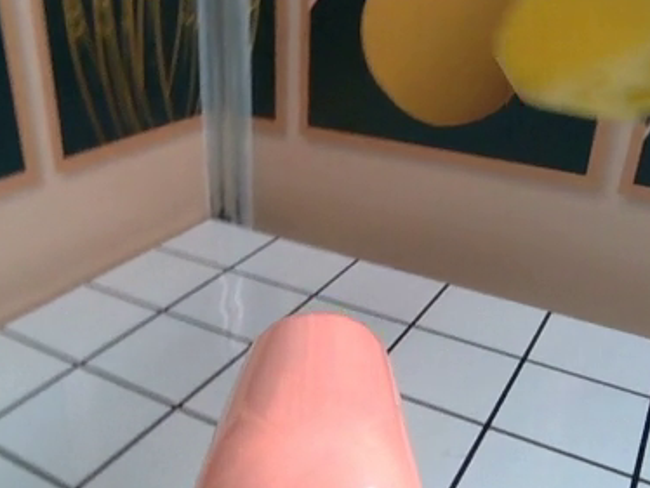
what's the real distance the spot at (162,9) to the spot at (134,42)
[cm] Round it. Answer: 5
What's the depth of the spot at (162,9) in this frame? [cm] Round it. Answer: 72
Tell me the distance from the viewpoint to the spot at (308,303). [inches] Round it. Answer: 25
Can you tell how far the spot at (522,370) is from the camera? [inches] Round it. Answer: 22
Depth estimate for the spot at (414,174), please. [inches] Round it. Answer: 29
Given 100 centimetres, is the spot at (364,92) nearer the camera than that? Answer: yes
